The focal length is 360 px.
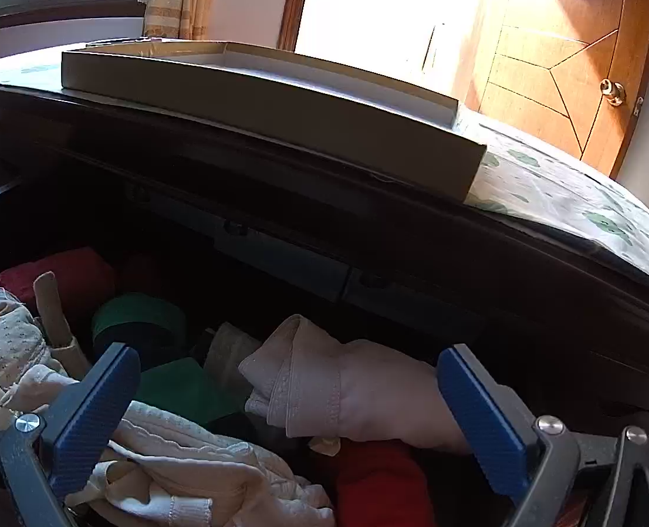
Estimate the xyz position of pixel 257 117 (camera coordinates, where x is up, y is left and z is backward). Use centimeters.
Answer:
(6.8, 3.0, -15.6)

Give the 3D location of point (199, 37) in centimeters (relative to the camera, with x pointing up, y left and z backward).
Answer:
(68.9, 36.9, -89.6)

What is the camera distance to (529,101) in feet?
2.83

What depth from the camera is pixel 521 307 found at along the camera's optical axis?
0.16 m

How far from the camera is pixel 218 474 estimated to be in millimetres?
97

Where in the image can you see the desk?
(576, 202)

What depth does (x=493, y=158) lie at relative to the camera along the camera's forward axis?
0.852 ft

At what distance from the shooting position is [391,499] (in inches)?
4.83

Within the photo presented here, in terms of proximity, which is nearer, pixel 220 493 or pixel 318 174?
pixel 220 493

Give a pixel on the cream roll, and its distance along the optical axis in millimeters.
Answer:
(341, 394), 143 millimeters

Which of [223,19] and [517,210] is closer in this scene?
[517,210]

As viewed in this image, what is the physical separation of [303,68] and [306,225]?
255 mm

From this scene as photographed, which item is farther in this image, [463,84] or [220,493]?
[463,84]

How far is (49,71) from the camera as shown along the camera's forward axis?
23.2 cm

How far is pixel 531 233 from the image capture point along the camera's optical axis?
0.15m

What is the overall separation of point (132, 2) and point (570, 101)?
1318mm

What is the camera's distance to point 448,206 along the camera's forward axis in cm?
15.0

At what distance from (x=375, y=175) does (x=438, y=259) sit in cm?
4.7
